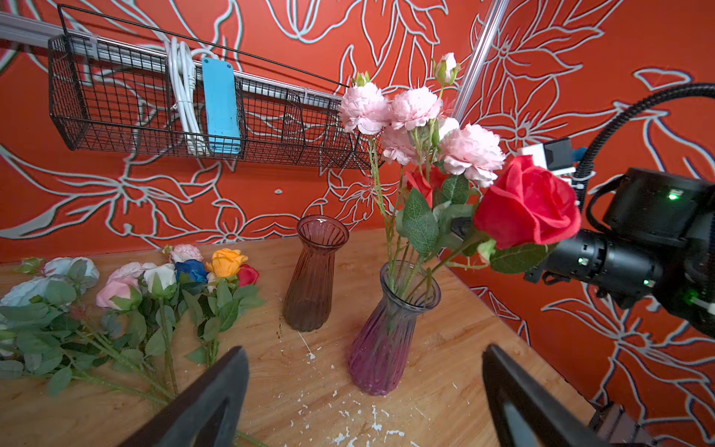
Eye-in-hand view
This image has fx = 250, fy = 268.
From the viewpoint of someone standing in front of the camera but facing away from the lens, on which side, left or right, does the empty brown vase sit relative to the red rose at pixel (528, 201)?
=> Left
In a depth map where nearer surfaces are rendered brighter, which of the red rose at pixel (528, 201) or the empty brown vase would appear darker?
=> The empty brown vase
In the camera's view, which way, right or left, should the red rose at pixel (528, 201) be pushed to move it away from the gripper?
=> Right
